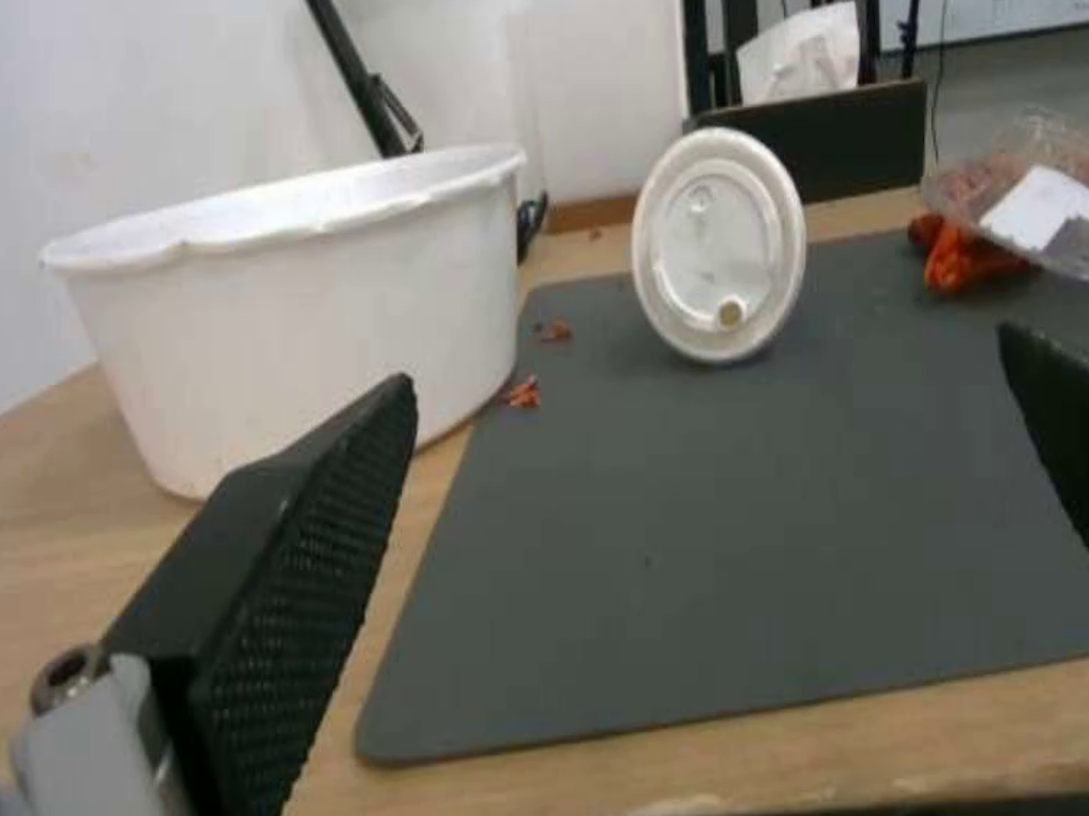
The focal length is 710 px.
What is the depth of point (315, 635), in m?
0.087
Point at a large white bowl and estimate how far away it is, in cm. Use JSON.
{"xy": [242, 313], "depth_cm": 27.0}
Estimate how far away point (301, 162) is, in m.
0.754
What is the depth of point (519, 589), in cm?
22.4
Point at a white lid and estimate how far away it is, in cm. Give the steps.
Position in the image: (719, 243)
Edges: (632, 245), (804, 245)
Size in pixels = 804 − 632 = 172 px
Actual size ≈ 8.4 cm
Depth = focal length × actual size ÷ size in pixels = 710 × 8.4 ÷ 172 = 34.7 cm
